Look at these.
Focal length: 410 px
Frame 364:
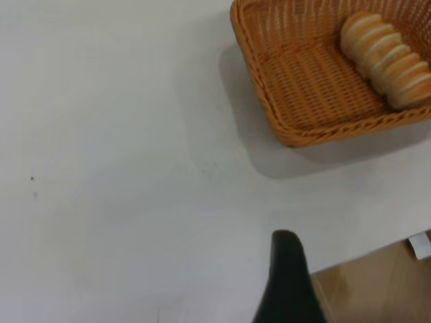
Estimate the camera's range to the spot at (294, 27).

approx. 52.9 centimetres

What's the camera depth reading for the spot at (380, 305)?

approx. 125.4 centimetres

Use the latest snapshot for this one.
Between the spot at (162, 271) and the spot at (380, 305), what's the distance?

approx. 102.6 centimetres

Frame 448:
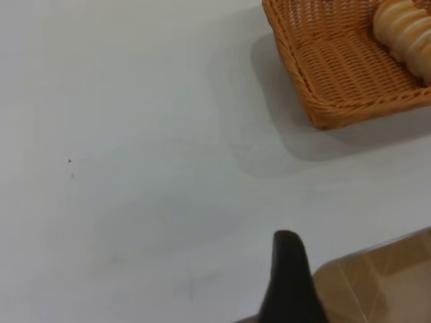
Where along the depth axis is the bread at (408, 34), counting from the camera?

approx. 49.9 centimetres

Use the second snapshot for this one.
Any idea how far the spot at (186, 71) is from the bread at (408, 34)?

approx. 27.5 centimetres

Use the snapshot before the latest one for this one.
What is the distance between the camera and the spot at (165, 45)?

approx. 55.7 centimetres

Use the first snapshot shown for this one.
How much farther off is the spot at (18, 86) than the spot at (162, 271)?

approx. 7.9 centimetres

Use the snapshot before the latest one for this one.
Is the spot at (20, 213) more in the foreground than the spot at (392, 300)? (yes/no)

yes

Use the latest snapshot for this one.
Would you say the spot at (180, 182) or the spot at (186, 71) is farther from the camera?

the spot at (186, 71)

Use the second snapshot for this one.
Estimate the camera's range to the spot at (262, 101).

approx. 52.2 centimetres

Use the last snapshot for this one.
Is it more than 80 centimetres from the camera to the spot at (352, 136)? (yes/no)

no

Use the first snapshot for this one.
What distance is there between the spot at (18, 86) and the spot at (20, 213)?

approx. 16.6 centimetres

